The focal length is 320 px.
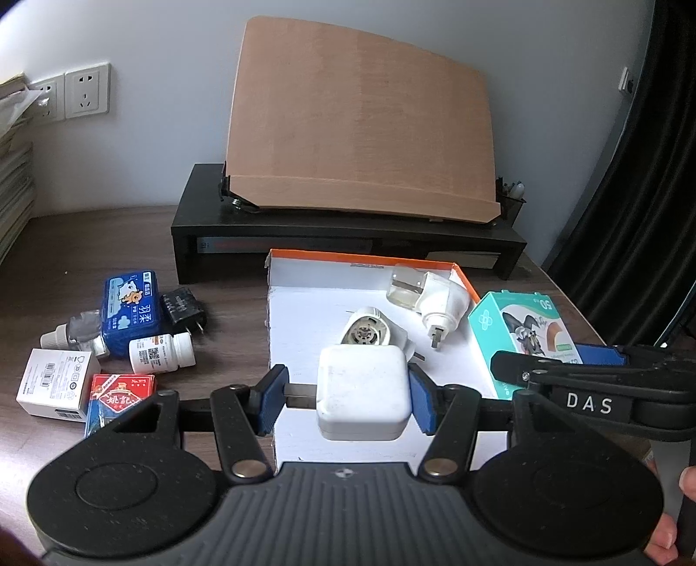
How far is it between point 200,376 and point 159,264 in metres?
0.176

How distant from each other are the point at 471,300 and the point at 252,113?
330 mm

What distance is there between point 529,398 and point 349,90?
0.395m

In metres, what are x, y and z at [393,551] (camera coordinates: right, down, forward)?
(0.007, 0.039, 0.039)

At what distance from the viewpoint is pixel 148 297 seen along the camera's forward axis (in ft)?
0.867

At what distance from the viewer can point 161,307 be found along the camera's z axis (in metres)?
0.277

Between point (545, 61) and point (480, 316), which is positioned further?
point (545, 61)

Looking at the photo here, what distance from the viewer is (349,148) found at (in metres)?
0.361

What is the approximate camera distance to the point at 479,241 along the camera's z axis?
411 millimetres

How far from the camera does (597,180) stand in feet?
2.161

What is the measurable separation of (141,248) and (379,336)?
0.327 meters

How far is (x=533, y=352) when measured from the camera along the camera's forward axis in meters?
0.172

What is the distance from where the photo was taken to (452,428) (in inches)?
3.02

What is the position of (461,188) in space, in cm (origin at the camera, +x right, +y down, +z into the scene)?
(16.2, -15.3, 42.1)

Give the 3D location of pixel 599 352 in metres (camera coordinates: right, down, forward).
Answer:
(0.171, 0.038, 0.169)

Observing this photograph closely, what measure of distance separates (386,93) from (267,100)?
0.157m

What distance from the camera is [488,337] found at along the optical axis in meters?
0.193

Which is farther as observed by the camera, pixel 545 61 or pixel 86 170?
pixel 545 61

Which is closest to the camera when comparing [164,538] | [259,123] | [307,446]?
[164,538]

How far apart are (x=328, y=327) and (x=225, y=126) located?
342mm

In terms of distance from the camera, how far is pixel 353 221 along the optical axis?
356 mm

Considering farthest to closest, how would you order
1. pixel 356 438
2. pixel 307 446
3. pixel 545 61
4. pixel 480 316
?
pixel 545 61 > pixel 307 446 > pixel 480 316 > pixel 356 438

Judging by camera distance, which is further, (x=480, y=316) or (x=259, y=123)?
(x=259, y=123)
